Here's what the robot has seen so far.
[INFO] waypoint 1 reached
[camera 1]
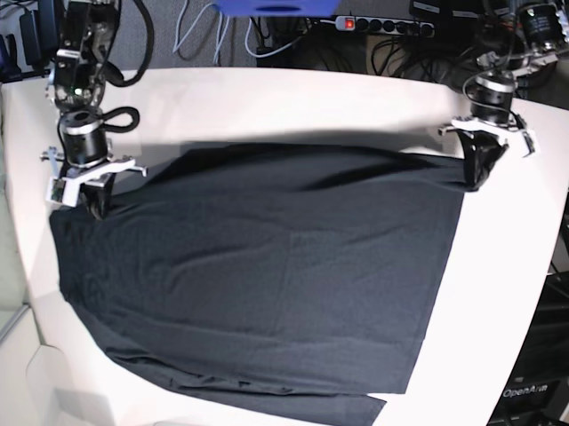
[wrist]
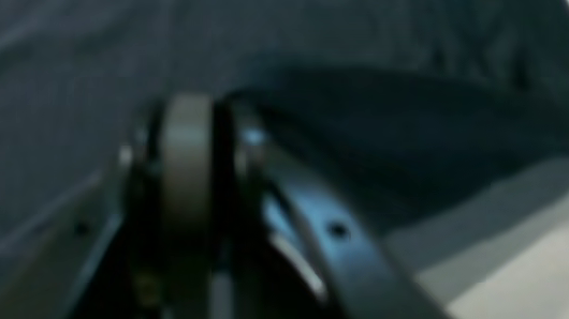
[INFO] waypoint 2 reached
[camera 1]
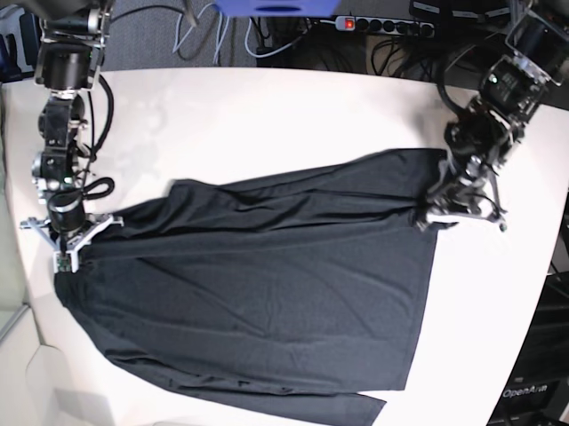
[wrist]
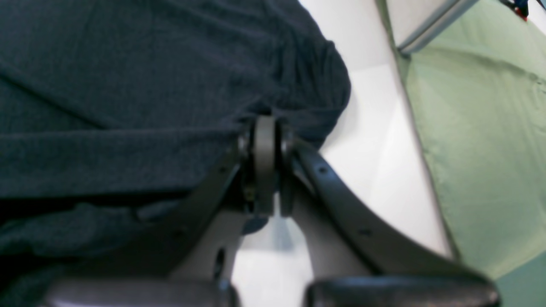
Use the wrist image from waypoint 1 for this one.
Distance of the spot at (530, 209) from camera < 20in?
Yes
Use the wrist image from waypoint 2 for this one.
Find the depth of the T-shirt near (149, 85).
Around 7in
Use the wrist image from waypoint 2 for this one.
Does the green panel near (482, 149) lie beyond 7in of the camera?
Yes
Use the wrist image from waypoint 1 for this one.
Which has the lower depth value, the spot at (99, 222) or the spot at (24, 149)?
The spot at (99, 222)
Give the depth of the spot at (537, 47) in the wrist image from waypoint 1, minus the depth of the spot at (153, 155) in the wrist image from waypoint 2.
5in
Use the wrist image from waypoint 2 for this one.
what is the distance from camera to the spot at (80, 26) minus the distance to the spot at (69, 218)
Around 2in
